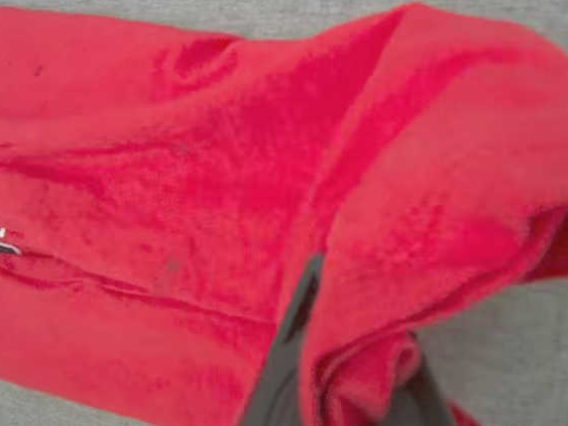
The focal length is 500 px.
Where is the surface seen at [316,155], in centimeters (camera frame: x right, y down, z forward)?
(1.0, -1.8, 15.4)

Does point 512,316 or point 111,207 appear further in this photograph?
point 111,207

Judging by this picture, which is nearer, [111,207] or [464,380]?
[464,380]

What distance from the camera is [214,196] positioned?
173 millimetres

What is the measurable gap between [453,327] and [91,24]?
17.4cm

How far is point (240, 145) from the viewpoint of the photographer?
16.6 centimetres

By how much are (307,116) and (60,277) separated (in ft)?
0.40

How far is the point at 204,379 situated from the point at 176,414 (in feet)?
0.07

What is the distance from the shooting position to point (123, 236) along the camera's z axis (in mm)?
187

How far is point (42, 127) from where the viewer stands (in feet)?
0.66

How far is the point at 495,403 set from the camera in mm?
141

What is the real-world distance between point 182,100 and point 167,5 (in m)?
0.04

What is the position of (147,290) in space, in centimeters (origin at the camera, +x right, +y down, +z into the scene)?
(-4.9, 2.8, 18.3)

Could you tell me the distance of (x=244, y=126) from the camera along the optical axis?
16.4 centimetres

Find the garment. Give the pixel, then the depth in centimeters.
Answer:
[180,175], 17.8 centimeters

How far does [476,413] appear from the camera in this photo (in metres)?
0.14

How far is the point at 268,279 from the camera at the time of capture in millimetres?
162

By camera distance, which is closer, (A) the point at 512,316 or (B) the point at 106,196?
(A) the point at 512,316
